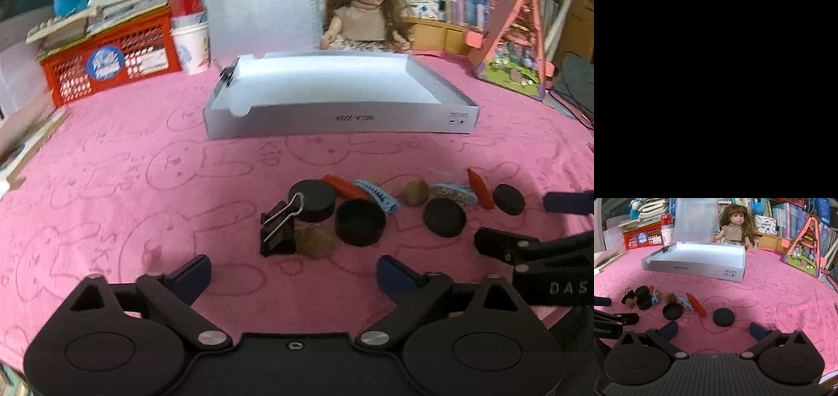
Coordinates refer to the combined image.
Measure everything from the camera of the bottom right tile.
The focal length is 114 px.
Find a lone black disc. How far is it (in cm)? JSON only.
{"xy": [723, 315], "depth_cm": 17.2}
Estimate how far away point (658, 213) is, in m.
0.453
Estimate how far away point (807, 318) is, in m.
0.165
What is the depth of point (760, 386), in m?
0.033
